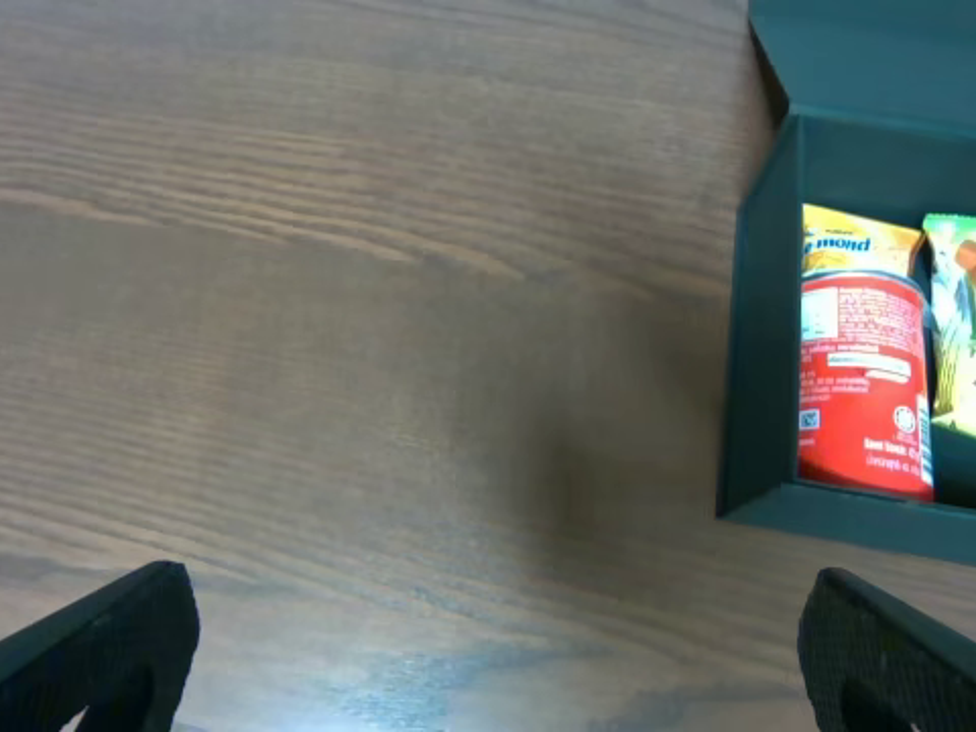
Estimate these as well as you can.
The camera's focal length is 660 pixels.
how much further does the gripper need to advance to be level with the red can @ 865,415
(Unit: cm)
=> 15 cm from the fingertips.
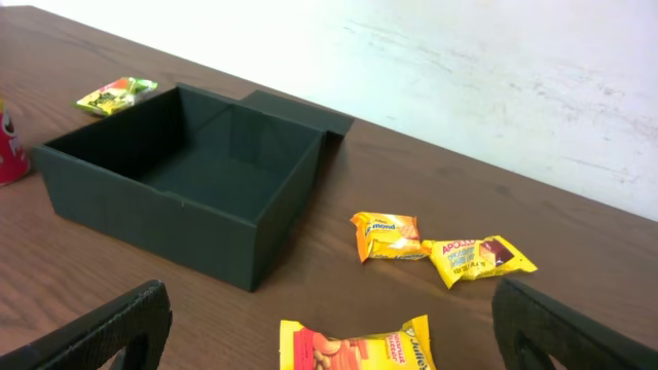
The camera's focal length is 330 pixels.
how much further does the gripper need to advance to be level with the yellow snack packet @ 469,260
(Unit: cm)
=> 21 cm from the fingertips.
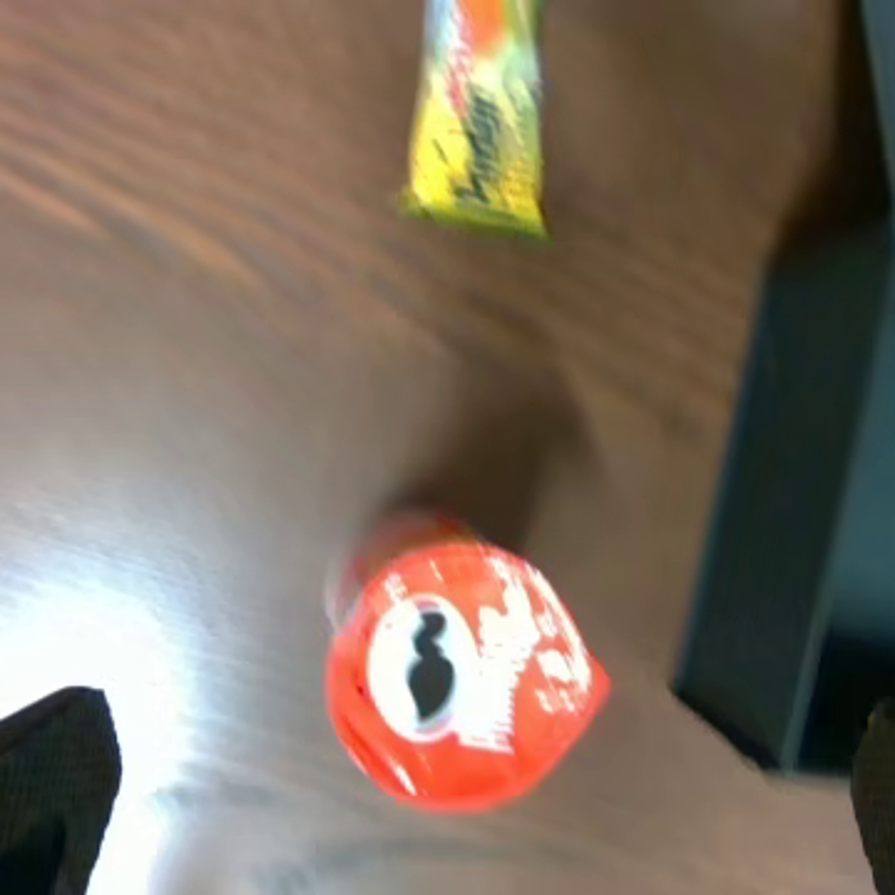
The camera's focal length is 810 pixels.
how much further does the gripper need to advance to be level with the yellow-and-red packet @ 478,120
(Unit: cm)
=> 24 cm from the fingertips.
